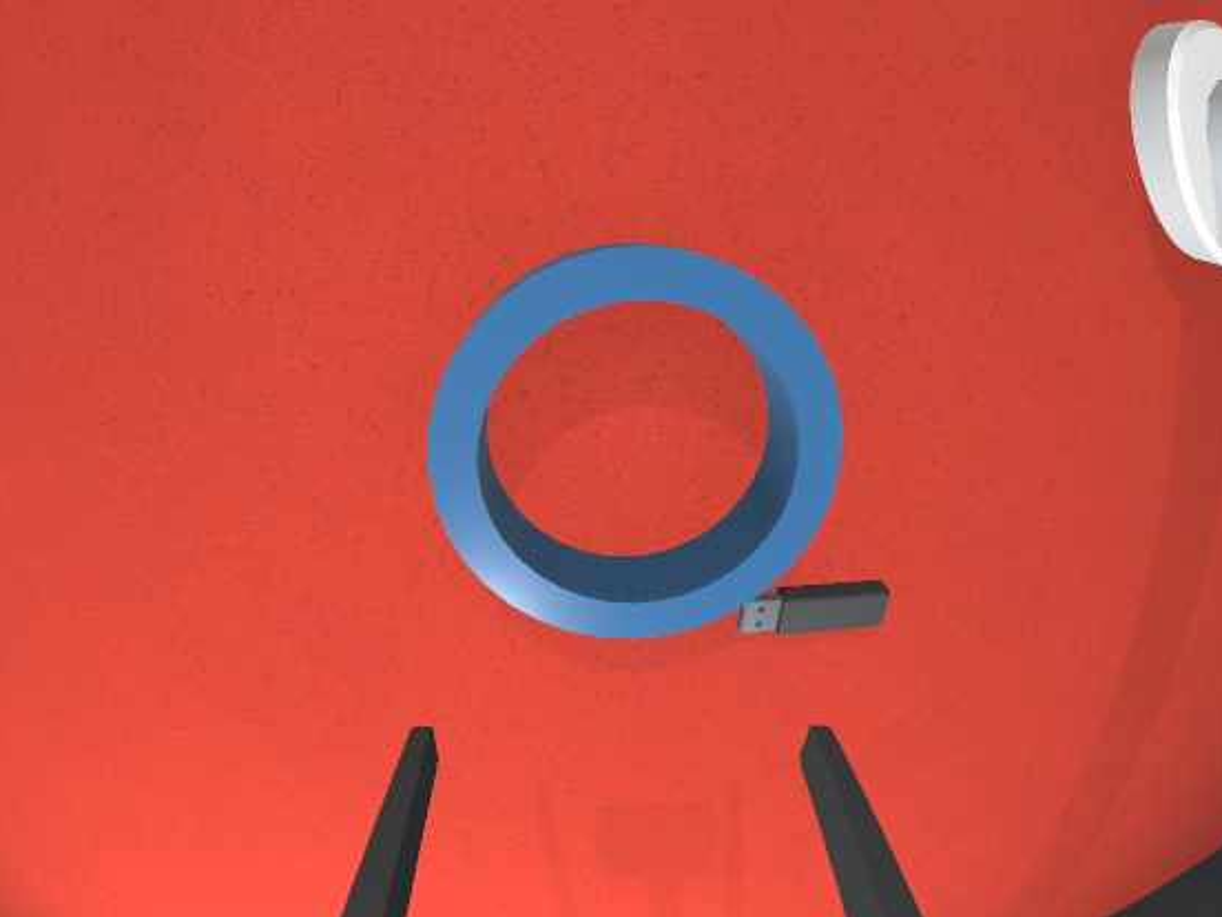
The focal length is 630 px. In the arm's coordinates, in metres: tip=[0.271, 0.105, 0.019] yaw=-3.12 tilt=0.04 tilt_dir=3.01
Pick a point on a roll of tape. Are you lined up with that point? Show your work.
Roll of tape: pixel (680, 570)
Spot straight below the gripper: (597, 537)
Gap right in the picture ≈ 0.022 m
Gap up in the picture ≈ -0.003 m
Picture right, in the arm's axes = (cos(yaw), sin(yaw)) = (cos(-3.12), sin(-3.12)) = (-1.000, -0.022)
Picture up, in the arm's axes = (-sin(yaw), cos(yaw)) = (0.022, -1.000)
Move = gap right × picture right + gap up × picture up = 0.022 × (-1.000, -0.022) + (-0.003) × (0.022, -1.000) = (-0.022, 0.003) m
Goal = tip + move = (0.271, 0.105) + (-0.022, 0.003) = (0.249, 0.108) m
Length of the move = √((-0.022)² + 0.003²) = 0.022 m
Lined up (within 0.02 m)? 0.022 ≥ 0.02, so no
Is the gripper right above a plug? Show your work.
Plug: pixel (815, 608)
Spot straight below the gripper: (597, 537)
Gap right in the picture ≈ 0.068 m
Gap up in the picture ≈ -0.020 m
Picture right, in the arm's axes = (cos(yaw), sin(yaw)) = (cos(-3.12), sin(-3.12)) = (-1.000, -0.022)
Picture up, in the arm's axes = (-sin(yaw), cos(yaw)) = (0.022, -1.000)
Move = gap right × picture right + gap up × picture up = 0.068 × (-1.000, -0.022) + (-0.020) × (0.022, -1.000) = (-0.068, 0.019) m
Goal = tip + move = (0.271, 0.105) + (-0.068, 0.019) = (0.203, 0.124) m
Length of the move = √((-0.068)² + 0.019²) = 0.071 m
Lined up (within 0.02 m)? 0.071 ≥ 0.02, so no
